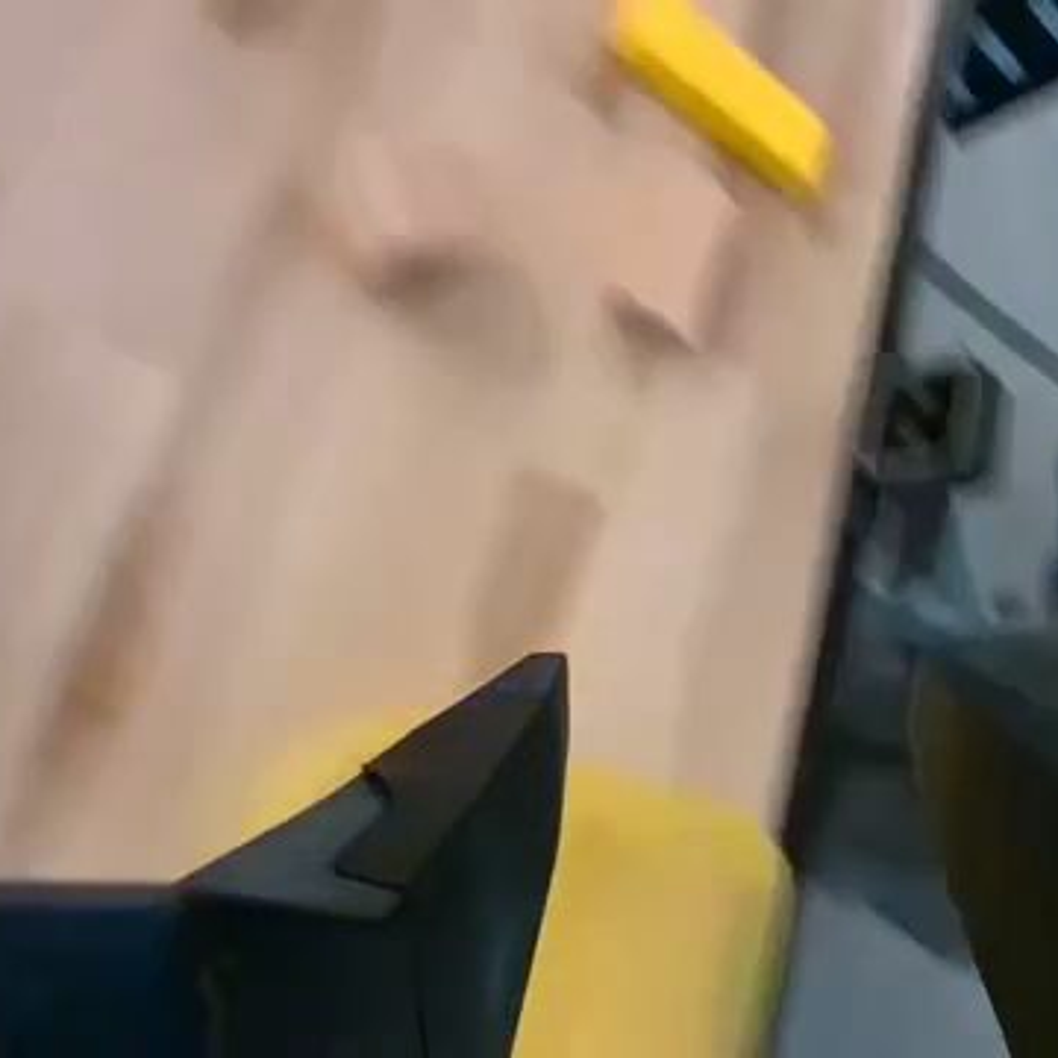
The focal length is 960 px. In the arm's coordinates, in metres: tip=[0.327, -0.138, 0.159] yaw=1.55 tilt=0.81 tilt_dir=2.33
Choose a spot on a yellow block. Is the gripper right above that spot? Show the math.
Yellow block: at (674, 45)
Where the gripper would land: (311, 711)
Gap right in the image ≈ 0.102 m
Gap up in the image ≈ 0.229 m
Image right, in the arm's axes = (cos(yaw), sin(yaw)) = (cos(1.55), sin(1.55)) = (0.021, 1.000)
Image up, in the arm's axes = (-sin(yaw), cos(yaw)) = (-1.000, 0.021)
Move = gap right * image right + gap up * image up = 0.102 * (0.021, 1.000) + 0.229 * (-1.000, 0.021) = (-0.227, 0.107) m
Target = tip + move = (0.327, -0.138) + (-0.227, 0.107) = (0.100, -0.031) m
Length of the move = sqrt((-0.227)^2 + 0.107^2) = 0.251 m
Lined up (within 0.02 m)? 0.251 >= 0.02, so no
